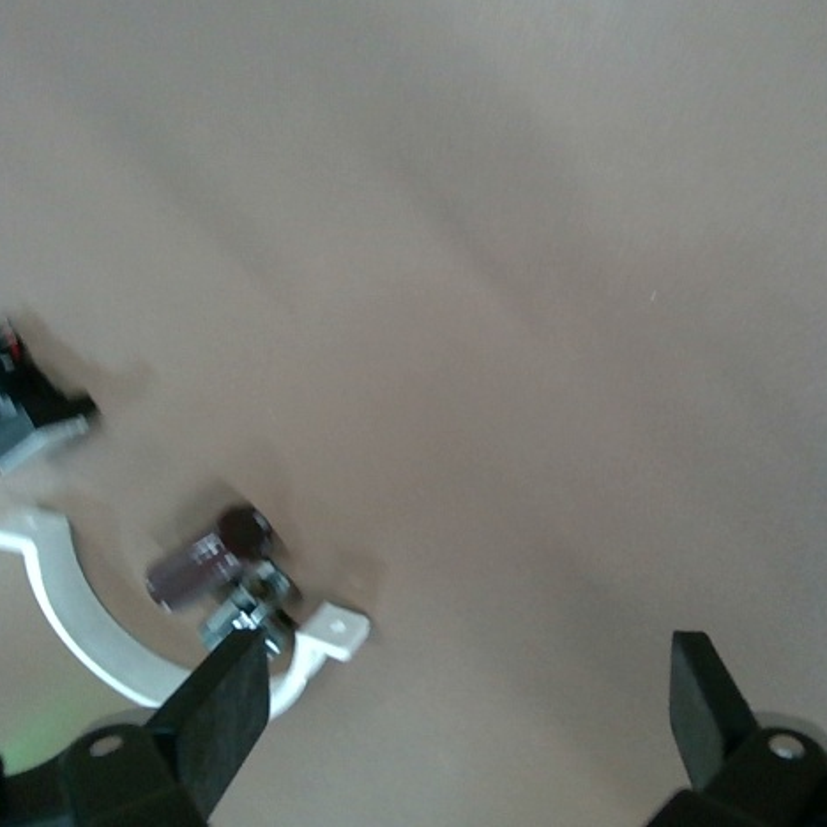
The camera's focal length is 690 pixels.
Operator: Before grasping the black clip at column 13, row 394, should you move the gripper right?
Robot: nope
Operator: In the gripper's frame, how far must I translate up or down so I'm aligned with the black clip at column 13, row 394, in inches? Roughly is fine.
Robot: 2 inches up
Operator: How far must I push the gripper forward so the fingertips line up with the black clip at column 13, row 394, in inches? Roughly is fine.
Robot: 6 inches
